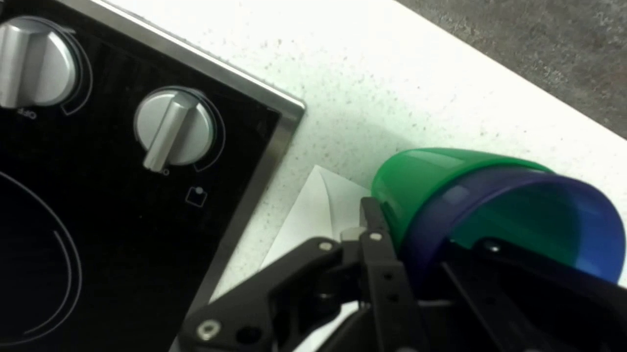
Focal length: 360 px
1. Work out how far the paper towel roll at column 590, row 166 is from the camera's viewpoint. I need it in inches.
Not visible
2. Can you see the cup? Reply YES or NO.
YES
